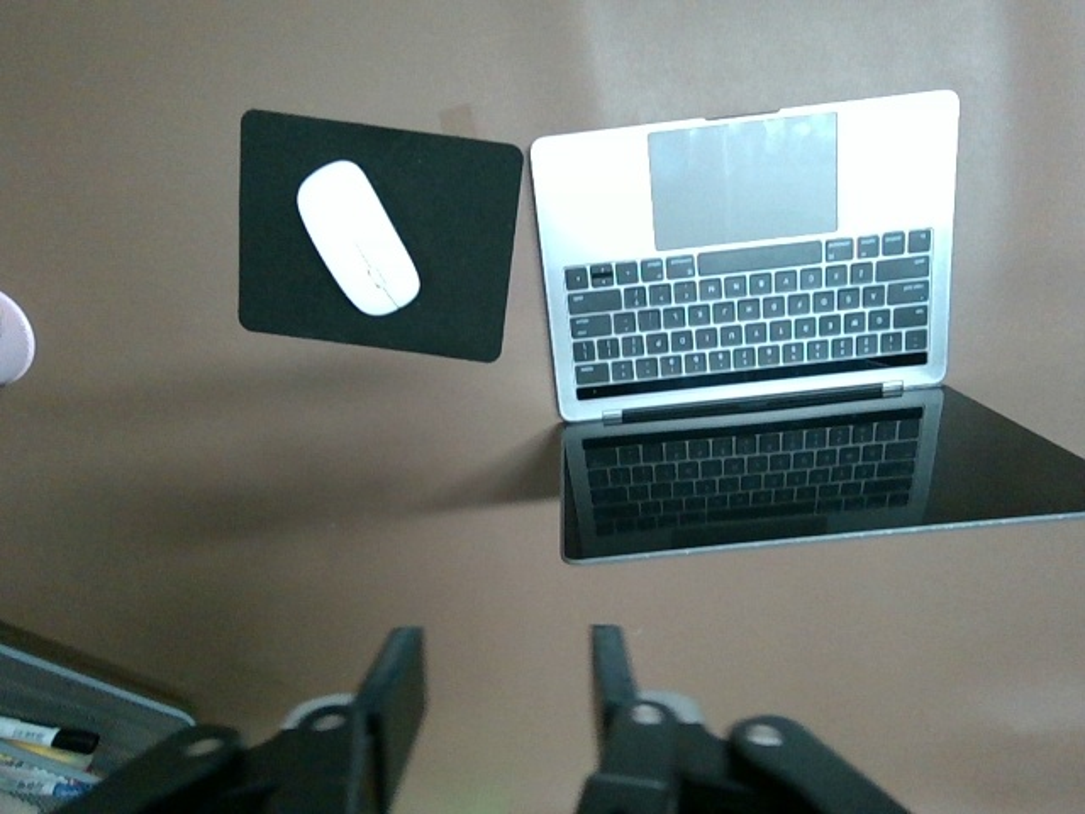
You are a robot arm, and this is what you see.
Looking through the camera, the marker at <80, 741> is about 22 inches away.
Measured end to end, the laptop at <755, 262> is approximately 12 inches.
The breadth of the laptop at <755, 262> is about 9 inches.
